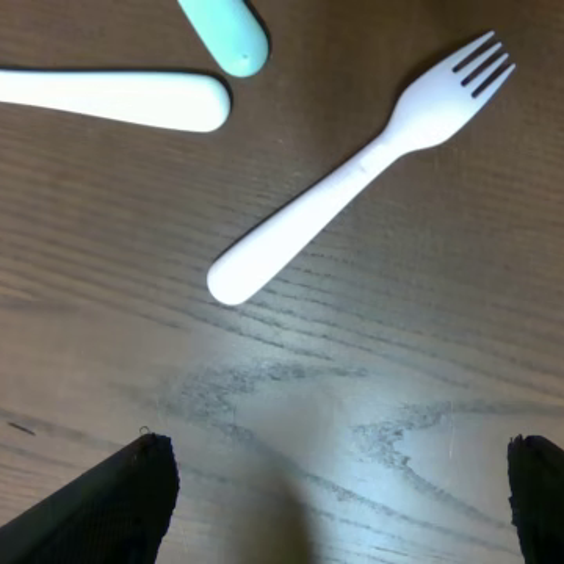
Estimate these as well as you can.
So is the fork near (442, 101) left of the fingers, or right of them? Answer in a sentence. With respect to the fingers, the fork near (442, 101) is located on the right.
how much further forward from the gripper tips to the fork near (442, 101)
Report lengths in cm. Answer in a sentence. The forward offset of the fork near (442, 101) from the gripper's fingertips along the gripper's pointing direction is 14.1 centimetres.
